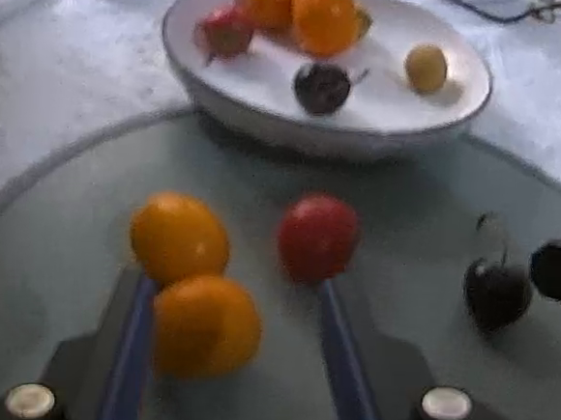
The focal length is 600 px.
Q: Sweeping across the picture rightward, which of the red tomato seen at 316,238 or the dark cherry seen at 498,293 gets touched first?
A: the red tomato
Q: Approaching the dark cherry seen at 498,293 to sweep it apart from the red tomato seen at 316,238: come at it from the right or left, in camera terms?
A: left
